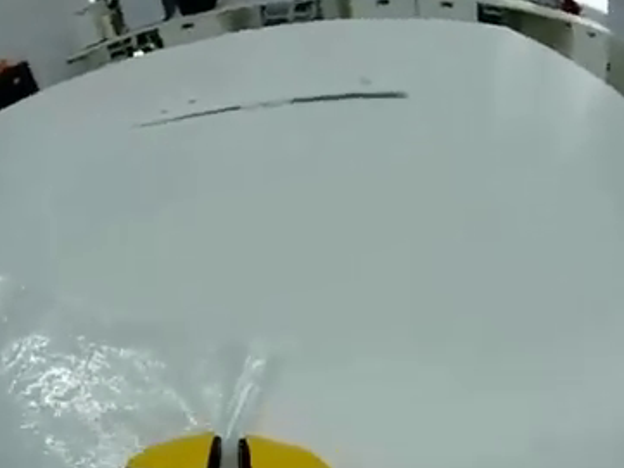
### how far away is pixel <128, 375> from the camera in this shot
About 14.5 cm from the camera.

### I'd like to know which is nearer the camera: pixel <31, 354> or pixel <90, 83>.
Pixel <31, 354>.

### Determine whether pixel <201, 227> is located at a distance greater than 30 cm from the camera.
No.

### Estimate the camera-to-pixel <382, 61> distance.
It's roughly 49.3 cm from the lens.

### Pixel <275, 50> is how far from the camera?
It's about 61.5 cm away.

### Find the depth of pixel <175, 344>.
Around 15.9 cm.

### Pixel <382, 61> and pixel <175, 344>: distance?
48.7 cm

